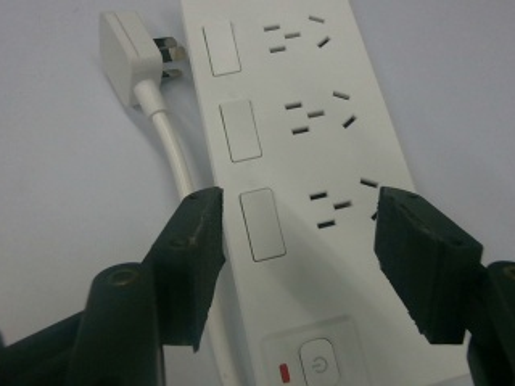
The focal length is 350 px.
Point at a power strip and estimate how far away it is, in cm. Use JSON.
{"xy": [304, 148], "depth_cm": 15.7}
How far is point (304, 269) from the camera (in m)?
0.14
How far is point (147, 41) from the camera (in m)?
0.16
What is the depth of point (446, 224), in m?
0.08
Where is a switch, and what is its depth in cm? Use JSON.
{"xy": [316, 351], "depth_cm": 13.4}
